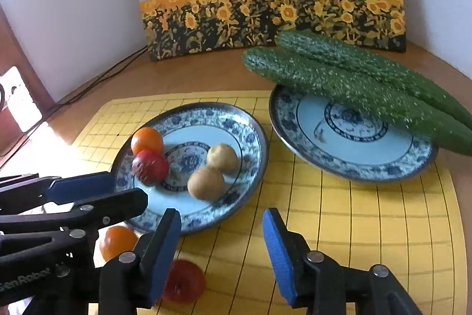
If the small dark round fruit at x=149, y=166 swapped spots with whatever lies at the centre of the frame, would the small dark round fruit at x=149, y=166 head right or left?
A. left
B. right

B. right

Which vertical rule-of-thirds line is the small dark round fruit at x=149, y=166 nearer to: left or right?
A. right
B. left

B. left

